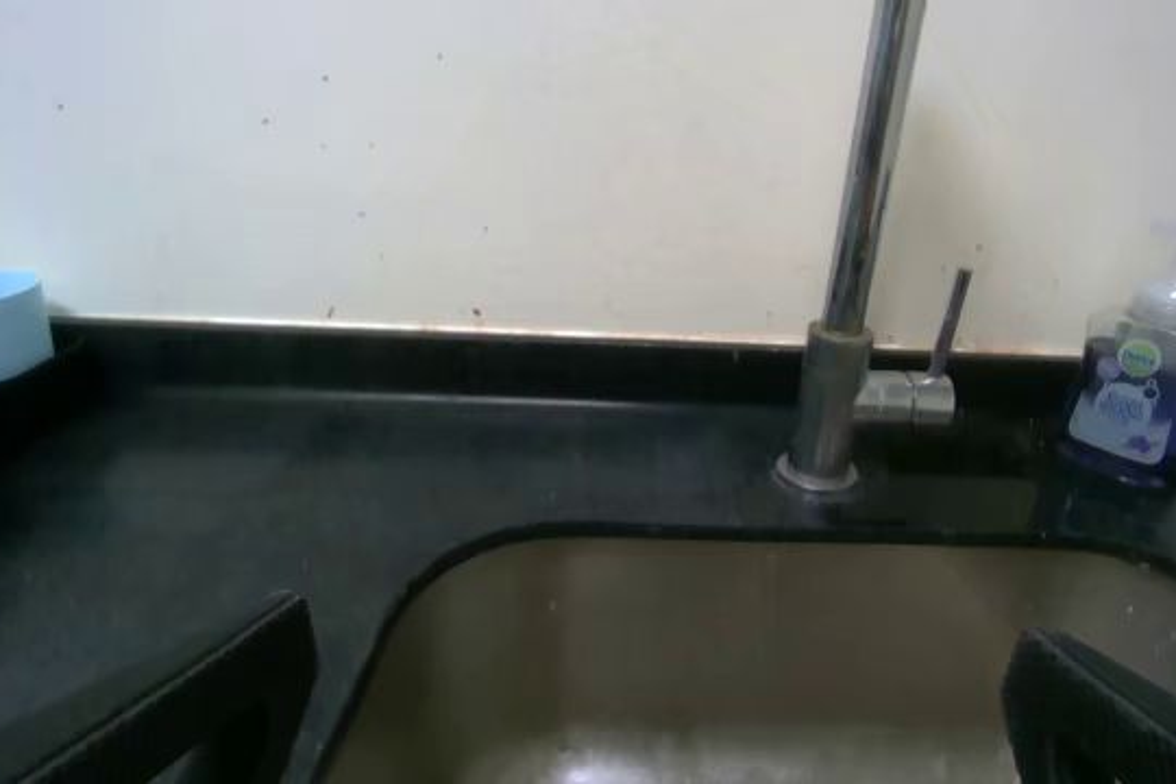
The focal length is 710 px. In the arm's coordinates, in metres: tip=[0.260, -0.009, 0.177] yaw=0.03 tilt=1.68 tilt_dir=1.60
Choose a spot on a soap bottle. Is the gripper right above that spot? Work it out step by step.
Soap bottle: at (1146, 382)
Spot straight below the gripper: below the picture
Offset right in the picture ≈ 0.222 m
Offset up in the picture ≈ 0.251 m
Picture right, in the arm's axes = (cos(yaw), sin(yaw)) = (cos(0.03), sin(0.03)) = (1.000, 0.030)
Picture up, in the arm's axes = (-sin(yaw), cos(yaw)) = (-0.030, 1.000)
Move = offset right × picture right + offset up × picture up = 0.222 × (1.000, 0.030) + 0.251 × (-0.030, 1.000) = (0.214, 0.258) m
New position = tip + move = (0.260, -0.009) + (0.214, 0.258) = (0.474, 0.249) m
Distance to move = √(0.214² + 0.258²) = 0.335 m
Lined up (within 0.02 m)? 0.335 ≥ 0.02, so no
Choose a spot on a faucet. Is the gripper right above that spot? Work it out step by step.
Faucet: at (859, 260)
Spot straight below the gripper: below the picture
Offset right in the picture ≈ 0.071 m
Offset up in the picture ≈ 0.240 m
Picture right, in the arm's axes = (cos(yaw), sin(yaw)) = (cos(0.03), sin(0.03)) = (1.000, 0.030)
Picture up, in the arm's axes = (-sin(yaw), cos(yaw)) = (-0.030, 1.000)
Move = offset right × picture right + offset up × picture up = 0.071 × (1.000, 0.030) + 0.240 × (-0.030, 1.000) = (0.064, 0.242) m
New position = tip + move = (0.260, -0.009) + (0.064, 0.242) = (0.324, 0.233) m
Distance to move = √(0.064² + 0.242²) = 0.250 m
Lined up (within 0.02 m)? 0.250 ≥ 0.02, so no
